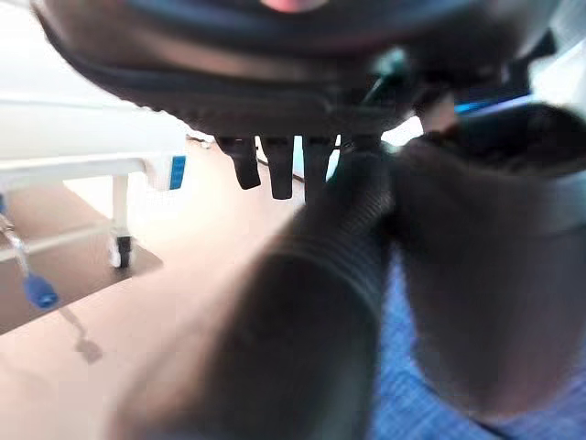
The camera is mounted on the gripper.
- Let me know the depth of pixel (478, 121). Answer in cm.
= 4.8
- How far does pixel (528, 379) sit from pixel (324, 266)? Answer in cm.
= 6.6
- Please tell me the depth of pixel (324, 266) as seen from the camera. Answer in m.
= 0.049
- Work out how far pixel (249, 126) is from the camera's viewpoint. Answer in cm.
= 6.0
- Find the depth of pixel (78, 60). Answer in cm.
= 4.4
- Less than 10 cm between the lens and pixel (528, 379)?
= yes
